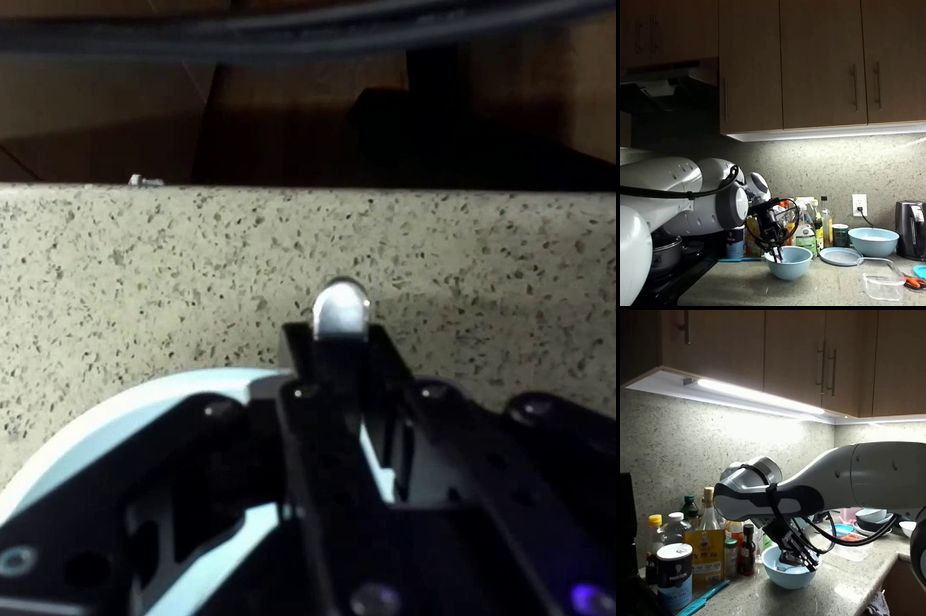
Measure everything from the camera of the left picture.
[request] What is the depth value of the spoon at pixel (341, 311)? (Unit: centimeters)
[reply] approx. 15.7 cm
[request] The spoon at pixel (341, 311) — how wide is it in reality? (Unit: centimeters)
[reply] approx. 1.4 cm
